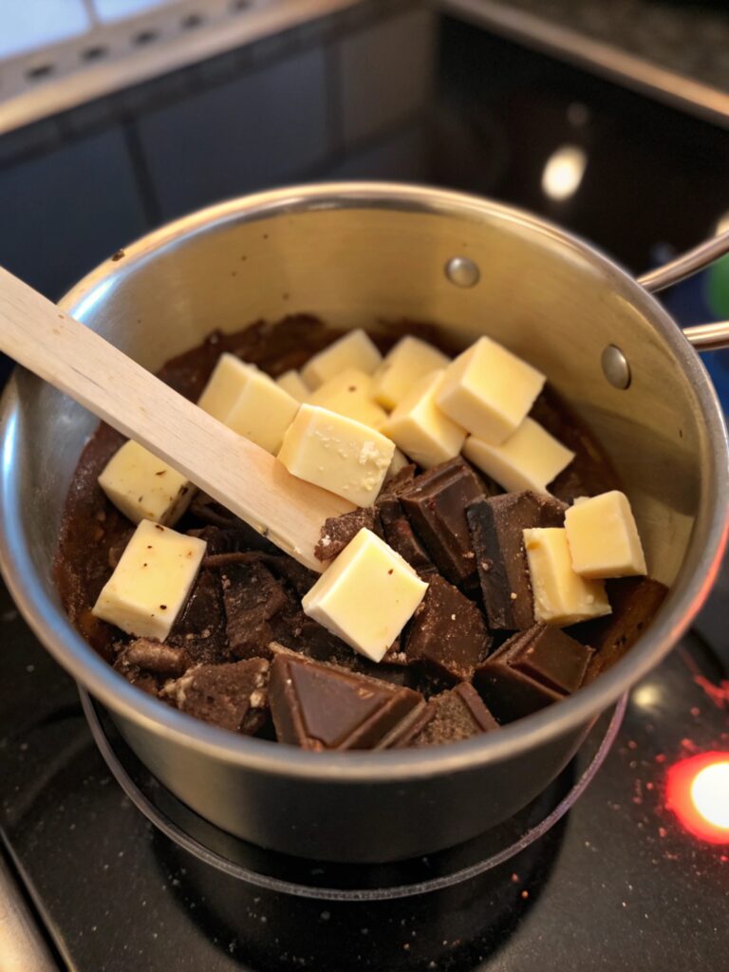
> I'm about to grab the butter cube at 365,595. How wide is it, in inches?
1 in
